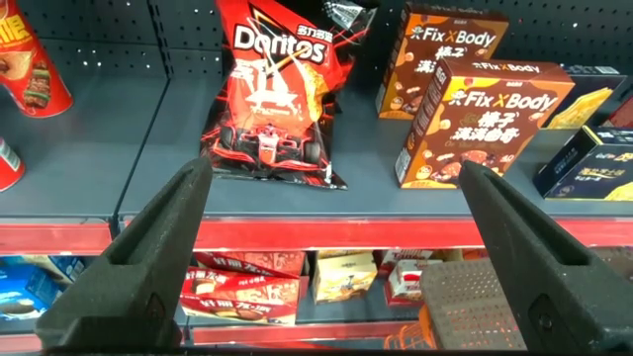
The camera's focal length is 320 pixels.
Which of the surface at (589,128) or the surface at (284,316) is the shorter distance from the camera? Use a full sentence. -> Of the surface at (589,128) and the surface at (284,316), nearest the camera position is the surface at (589,128).
In terms of distance to the camera, which is greater: the surface at (321,268) or the surface at (169,288)? Use a full sentence. -> Given the surface at (321,268) and the surface at (169,288), the farther one from the lens is the surface at (321,268).
The surface at (256,288) and the surface at (98,130): which is further from the camera? Use a full sentence. -> Between the surface at (256,288) and the surface at (98,130), the one lying at greater depth is the surface at (256,288).
What depth does the camera see the surface at (190,81) at, in centimetres? Answer in a sentence. -> The camera's distance to the surface at (190,81) comes out to 54.2 cm.
How far are the surface at (589,128) and the surface at (256,288) from each other, in centimetres? Use a full sentence. -> The real-world distance between the surface at (589,128) and the surface at (256,288) is approximately 57.3 cm.
